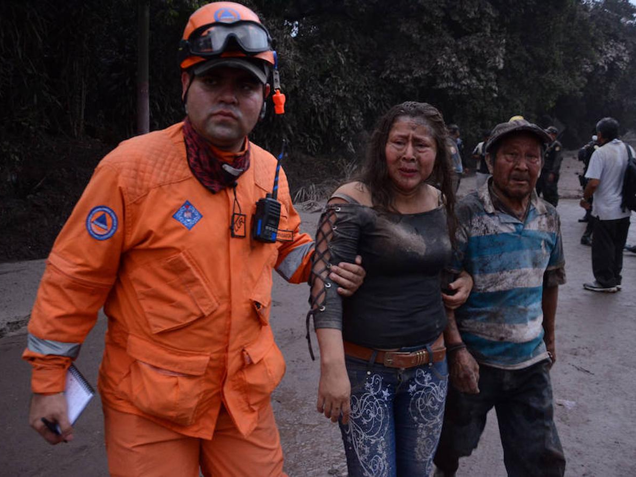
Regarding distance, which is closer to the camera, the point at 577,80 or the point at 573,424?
the point at 573,424

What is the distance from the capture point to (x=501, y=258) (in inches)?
94.8

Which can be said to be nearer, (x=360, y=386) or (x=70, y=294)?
(x=70, y=294)

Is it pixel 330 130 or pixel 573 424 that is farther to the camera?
pixel 330 130

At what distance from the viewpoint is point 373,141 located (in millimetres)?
2268

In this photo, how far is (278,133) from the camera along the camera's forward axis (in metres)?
13.2

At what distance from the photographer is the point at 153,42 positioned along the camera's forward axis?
10.7 m

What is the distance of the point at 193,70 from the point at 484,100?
15.7m

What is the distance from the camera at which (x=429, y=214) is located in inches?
87.6

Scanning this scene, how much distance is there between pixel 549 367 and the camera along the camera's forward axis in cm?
253

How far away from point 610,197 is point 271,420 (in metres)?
5.86

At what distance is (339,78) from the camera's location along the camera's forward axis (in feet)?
47.0

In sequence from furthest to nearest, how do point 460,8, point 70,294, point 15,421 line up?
point 460,8 → point 15,421 → point 70,294

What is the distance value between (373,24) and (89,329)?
15.6m

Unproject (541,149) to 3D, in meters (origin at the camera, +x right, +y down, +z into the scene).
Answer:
(1.00, -0.39, 2.46)

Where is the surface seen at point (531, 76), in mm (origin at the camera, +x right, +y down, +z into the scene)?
(6777, -5160, 17539)

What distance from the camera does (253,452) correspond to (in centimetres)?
195

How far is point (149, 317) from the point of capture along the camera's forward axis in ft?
5.88

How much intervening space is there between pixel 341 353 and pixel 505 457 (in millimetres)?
1163

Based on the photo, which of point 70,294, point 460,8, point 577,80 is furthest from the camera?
point 577,80

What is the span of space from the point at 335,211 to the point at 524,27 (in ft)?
58.4

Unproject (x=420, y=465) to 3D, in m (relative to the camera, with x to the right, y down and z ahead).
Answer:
(0.40, 0.88, 2.15)

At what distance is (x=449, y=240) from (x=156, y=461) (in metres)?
1.37
